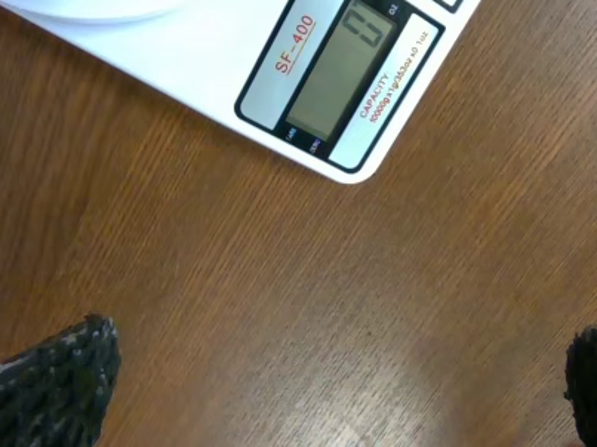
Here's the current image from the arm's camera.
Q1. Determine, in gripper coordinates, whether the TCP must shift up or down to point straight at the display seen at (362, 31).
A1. Up.

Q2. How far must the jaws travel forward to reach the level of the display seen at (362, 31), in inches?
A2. 4.5 inches.

